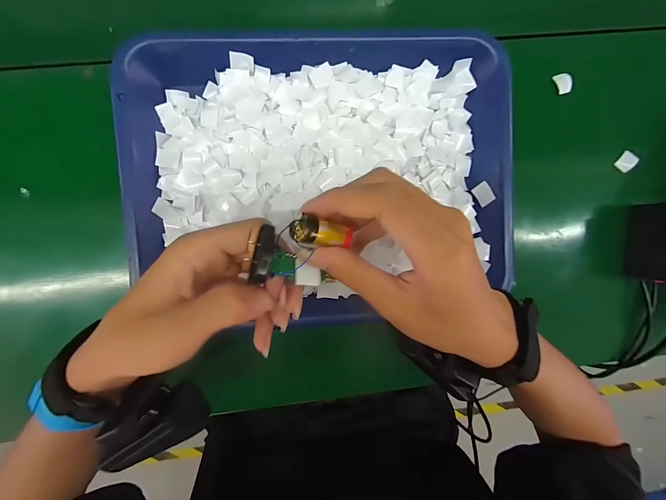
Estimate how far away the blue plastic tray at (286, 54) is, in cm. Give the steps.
Edge pixels: (117, 153), (512, 153)
Real size ≈ 35.5 cm
Apparent size = 512 - 117 = 395 px
Focal length ≈ 300 px
Distance from the camera = focal length · real size / apparent size = 300 · 35.5 / 395 = 27.0 cm
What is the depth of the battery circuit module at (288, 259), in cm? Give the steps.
Edge pixels: (254, 246), (350, 246)
Real size ≈ 5.3 cm
Apparent size = 350 - 254 = 96 px
Distance from the camera = focal length · real size / apparent size = 300 · 5.3 / 96 = 16.6 cm
